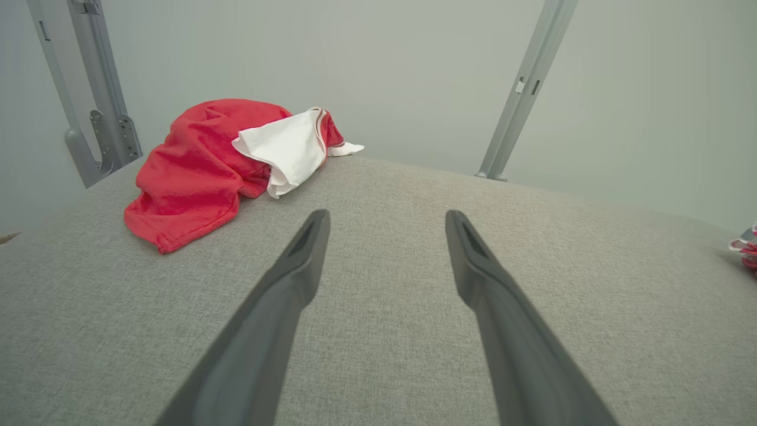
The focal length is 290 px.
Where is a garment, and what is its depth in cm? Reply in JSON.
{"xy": [285, 144], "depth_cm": 32.8}
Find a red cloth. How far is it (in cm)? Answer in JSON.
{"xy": [196, 176], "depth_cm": 28.6}
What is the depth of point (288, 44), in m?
0.65
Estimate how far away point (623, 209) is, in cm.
48.3
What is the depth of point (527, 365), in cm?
5.6
